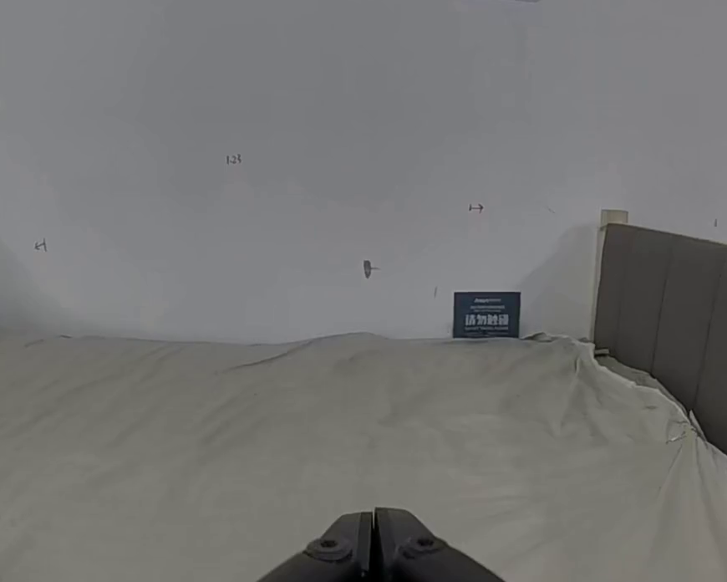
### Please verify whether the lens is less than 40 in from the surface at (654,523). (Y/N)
Y.

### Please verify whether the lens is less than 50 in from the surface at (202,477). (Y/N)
Y.

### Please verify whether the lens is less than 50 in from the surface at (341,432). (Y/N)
Y.

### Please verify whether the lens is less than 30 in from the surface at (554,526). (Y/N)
Y.

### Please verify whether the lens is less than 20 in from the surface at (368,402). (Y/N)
N.

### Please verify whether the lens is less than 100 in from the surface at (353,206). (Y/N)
Y.

